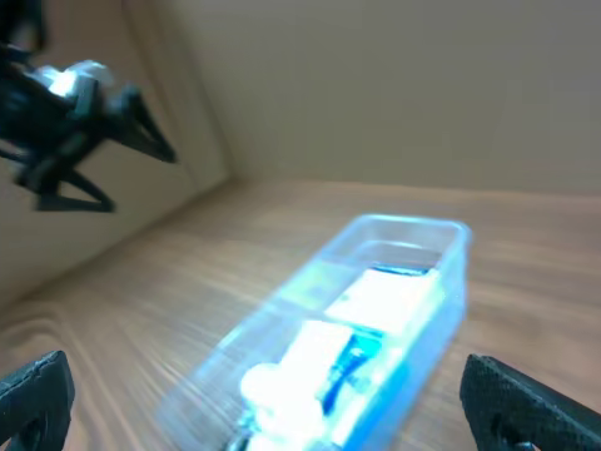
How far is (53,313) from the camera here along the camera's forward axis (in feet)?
2.300

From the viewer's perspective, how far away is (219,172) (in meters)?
1.114

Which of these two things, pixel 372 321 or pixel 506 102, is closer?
pixel 372 321

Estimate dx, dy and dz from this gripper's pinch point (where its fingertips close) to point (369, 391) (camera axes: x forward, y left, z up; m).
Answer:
(0.242, -0.062, -0.102)

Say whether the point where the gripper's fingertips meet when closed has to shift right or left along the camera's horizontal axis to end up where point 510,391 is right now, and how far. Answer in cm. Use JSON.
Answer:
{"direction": "right", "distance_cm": 4.6}

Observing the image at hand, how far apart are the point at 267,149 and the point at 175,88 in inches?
10.98

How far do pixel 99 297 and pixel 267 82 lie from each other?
0.544m

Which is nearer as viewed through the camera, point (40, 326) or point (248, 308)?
point (248, 308)

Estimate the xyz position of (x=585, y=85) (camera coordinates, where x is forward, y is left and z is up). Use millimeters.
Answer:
(512, -347, 171)

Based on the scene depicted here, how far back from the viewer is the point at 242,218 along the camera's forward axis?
844 millimetres

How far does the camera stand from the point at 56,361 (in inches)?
3.33

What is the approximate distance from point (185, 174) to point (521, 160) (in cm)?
76.1

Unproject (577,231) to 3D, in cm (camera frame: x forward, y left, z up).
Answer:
(51.3, -33.9, -0.7)

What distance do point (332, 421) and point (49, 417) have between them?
0.283 meters

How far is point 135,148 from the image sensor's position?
0.340 meters

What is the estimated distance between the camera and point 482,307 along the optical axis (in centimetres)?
44.2

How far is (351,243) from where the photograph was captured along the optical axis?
1.557 ft

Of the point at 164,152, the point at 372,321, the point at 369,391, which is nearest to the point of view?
the point at 369,391

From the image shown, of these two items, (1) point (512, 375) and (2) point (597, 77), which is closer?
(1) point (512, 375)

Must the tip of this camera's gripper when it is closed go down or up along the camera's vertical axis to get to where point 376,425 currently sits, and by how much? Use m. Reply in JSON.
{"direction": "down", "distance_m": 0.127}

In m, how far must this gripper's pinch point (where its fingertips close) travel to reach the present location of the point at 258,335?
0.360

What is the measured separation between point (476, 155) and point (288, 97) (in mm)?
389

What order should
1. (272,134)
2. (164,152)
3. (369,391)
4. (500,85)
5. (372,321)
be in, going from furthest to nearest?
(272,134) > (500,85) > (372,321) > (164,152) > (369,391)

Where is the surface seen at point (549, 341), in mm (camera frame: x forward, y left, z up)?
(382, -226, -106)

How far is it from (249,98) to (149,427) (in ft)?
2.345

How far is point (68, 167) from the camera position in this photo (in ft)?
1.096

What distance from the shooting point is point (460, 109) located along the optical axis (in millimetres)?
627
